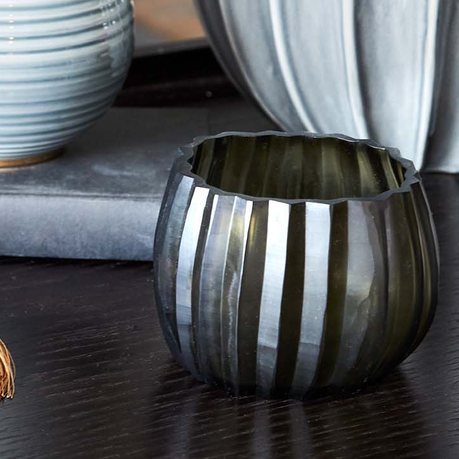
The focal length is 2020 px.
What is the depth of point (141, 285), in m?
1.118
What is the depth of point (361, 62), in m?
1.198
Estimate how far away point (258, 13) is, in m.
1.221
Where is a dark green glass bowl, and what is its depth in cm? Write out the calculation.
Location: (294, 261)
Edge pixels: (153, 255), (436, 269)
Size in the image = sqrt((436 - 153)**2 + (269 - 255)**2) = 283 px
Actual size ~ 13.7 cm
Depth = focal length * actual size / size in the image = 2020 * 13.7 / 283 = 97.8 cm
